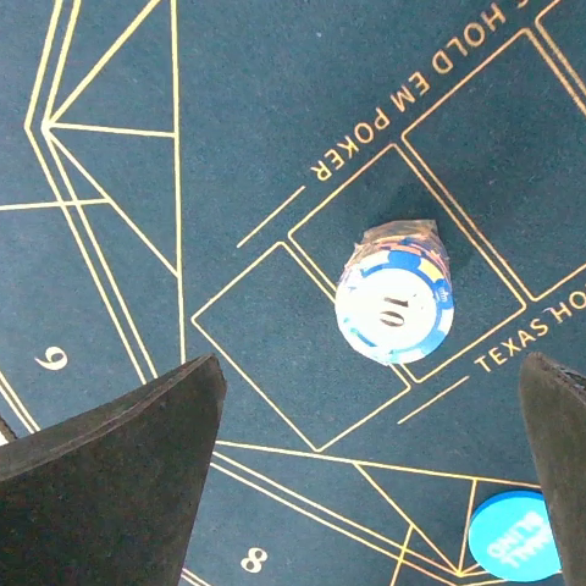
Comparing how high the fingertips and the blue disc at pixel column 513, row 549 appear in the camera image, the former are higher.
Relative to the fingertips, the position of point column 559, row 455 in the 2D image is lower.
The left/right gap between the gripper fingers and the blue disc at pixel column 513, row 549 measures 7 cm to the right.
